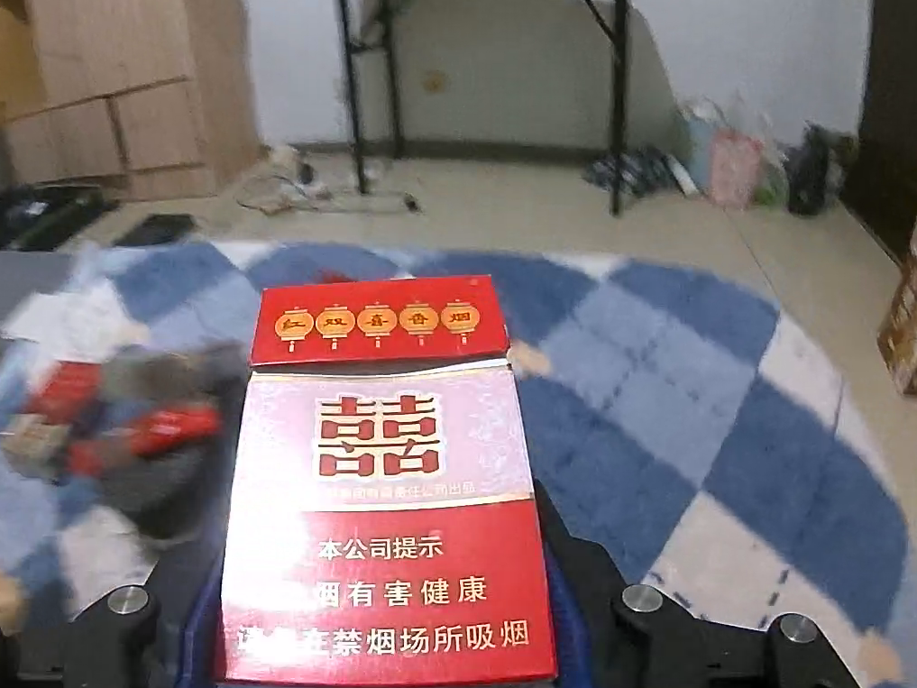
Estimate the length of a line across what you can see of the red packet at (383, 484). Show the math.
Physical span ≈ 5.5 cm
Opposite edges: (232, 493), (530, 477)
Apparent span = sqrt((530 - 232)^2 + (493 - 477)^2) = 298 px
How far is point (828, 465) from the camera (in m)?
0.221
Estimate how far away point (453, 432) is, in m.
0.104
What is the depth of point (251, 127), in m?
2.142
